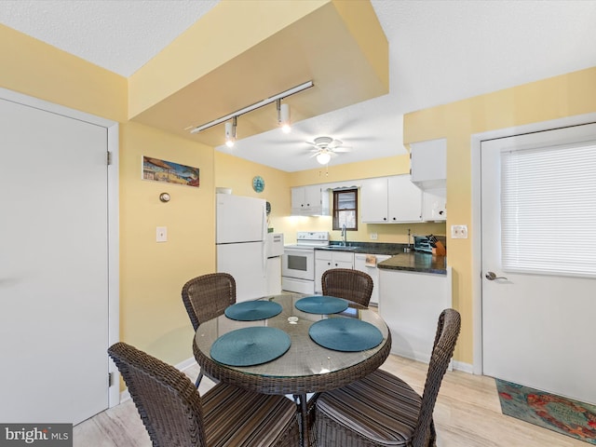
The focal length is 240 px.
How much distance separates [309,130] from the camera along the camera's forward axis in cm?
284

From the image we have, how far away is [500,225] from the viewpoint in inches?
82.2

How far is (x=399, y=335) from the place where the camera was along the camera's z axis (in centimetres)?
246

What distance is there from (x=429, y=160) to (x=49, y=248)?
315 cm

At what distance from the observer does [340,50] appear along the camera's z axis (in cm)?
120

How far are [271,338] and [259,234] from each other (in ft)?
6.62

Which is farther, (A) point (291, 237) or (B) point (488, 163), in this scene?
(A) point (291, 237)

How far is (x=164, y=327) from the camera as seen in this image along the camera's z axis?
7.02 feet

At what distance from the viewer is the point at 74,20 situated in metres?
1.34

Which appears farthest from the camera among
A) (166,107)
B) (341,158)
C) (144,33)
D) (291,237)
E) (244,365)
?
(291,237)

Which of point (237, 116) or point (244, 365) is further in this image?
point (237, 116)

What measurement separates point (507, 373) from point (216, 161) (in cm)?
410

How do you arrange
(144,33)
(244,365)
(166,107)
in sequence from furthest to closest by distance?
1. (166,107)
2. (144,33)
3. (244,365)

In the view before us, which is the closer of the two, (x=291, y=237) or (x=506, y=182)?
(x=506, y=182)

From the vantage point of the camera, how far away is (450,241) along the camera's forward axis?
7.52 feet

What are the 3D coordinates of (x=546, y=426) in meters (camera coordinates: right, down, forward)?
(1.62, 1.33, 1.57)

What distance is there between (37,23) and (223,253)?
2080mm

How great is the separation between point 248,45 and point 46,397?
2.42m

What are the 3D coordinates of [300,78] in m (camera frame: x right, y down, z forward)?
(0.01, -0.86, 1.43)

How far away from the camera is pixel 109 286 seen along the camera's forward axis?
1.80 metres

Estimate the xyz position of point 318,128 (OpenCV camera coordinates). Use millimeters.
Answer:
(231, -1102, 2766)

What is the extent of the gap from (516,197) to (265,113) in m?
2.21

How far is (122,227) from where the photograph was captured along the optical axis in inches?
74.2
